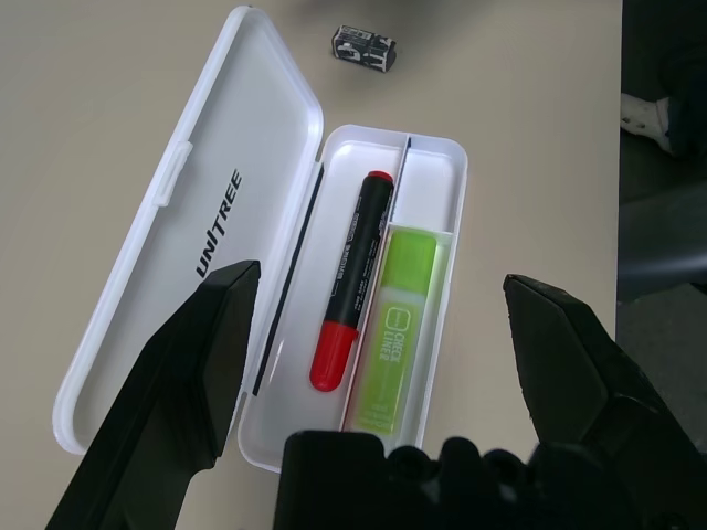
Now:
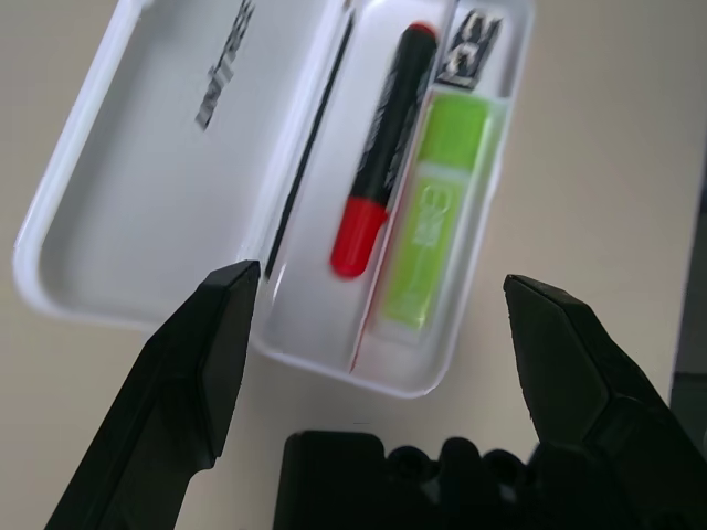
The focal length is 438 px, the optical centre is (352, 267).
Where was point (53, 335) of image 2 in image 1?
[57, 456]
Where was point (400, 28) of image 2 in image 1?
[361, 175]
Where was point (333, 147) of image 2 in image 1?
[309, 275]
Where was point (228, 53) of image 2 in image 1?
[221, 215]
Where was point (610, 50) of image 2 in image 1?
[533, 185]
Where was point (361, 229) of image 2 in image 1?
[335, 348]
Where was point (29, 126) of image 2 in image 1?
[45, 262]
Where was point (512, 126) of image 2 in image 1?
[459, 250]
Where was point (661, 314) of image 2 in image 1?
hidden
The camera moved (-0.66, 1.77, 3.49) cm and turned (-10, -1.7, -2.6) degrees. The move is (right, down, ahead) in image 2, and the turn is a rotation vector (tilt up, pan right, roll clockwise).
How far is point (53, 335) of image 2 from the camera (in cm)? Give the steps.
Same point in image 1: (57, 456)
Lens distortion: small
Corrected for the turn = (57, 456) rotated by (10, 1.7, 2.6) degrees = (85, 356)
Disparity in x = 85 - 53 = 32 px
Pixels from centre = 85 - 352 = -267 px
Depth = (focal length × move right - pixels from centre × move ahead) / disparity = (438 × (-0.66) - (-267) × 3.49) / 32 = (-289.08 - (-931.83)) / 32 = 642.75 / 32 = 20.1 cm
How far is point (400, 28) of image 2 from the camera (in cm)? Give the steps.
Same point in image 1: (361, 175)
Lens distortion: small
Corrected for the turn = (361, 175) rotated by (10, 1.7, 2.6) degrees = (381, 92)
Disparity in y = 92 - 28 = 64 px
Pixels from centre = 92 - 267 = -175 px
Depth = (focal length × move down - pixels from centre × move ahead) / disparity = (438 × 1.77 - (-175) × 3.49) / 64 = (775.26 - (-610.75)) / 64 = 1386.01 / 64 = 21.7 cm
